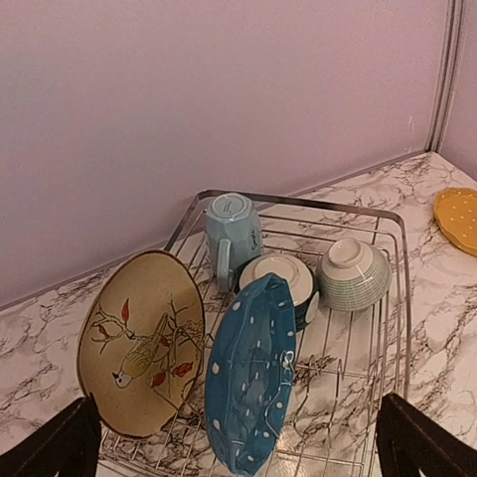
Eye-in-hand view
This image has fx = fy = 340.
Measured left/right from the fingertips, the mug at pixel (233, 223) sits 0.3 cm left.
For the fingertips to be even with the blue plate at pixel (250, 365), the arm must advance 15.6 cm.
In this image, the blue plate at pixel (250, 365) sits on the gripper's right.
In camera coordinates, the mug at pixel (233, 223) has a depth of 42.1 cm.
